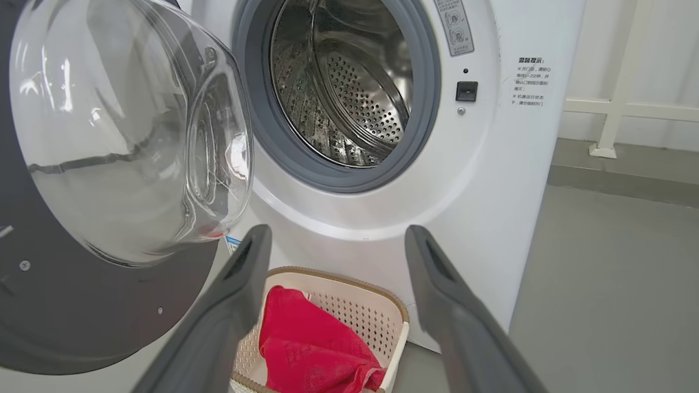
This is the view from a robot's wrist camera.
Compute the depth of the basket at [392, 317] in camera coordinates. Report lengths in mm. 559 millimeters, roughly.
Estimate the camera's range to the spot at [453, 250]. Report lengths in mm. Looks like 469 millimeters.
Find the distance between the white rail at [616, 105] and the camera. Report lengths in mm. The white rail at [616, 105] sits about 1064 millimeters away.
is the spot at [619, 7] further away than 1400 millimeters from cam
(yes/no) no
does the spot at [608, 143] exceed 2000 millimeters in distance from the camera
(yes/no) no
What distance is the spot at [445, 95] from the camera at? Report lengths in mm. 407 millimeters, roughly.
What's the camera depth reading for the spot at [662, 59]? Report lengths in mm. It's 1014 millimeters away.
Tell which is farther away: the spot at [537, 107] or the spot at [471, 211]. Farther: the spot at [471, 211]
